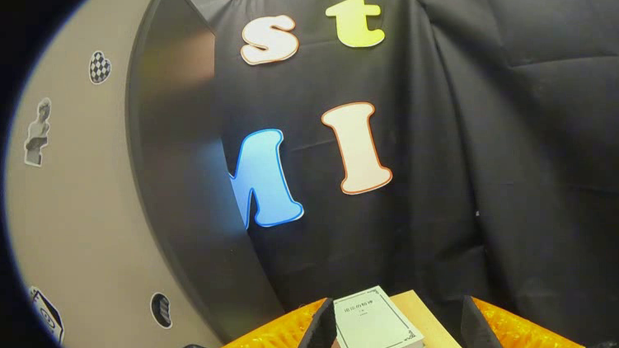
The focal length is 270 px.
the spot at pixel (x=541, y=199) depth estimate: 458 millimeters
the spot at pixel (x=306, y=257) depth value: 794 millimeters
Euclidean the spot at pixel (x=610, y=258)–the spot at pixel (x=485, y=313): 601 millimeters
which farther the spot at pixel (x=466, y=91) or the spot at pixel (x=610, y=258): the spot at pixel (x=466, y=91)
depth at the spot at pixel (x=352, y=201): 809 millimeters
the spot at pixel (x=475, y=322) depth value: 92 millimeters
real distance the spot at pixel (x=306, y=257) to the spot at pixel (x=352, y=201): 248 millimeters
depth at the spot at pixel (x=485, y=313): 92 millimeters
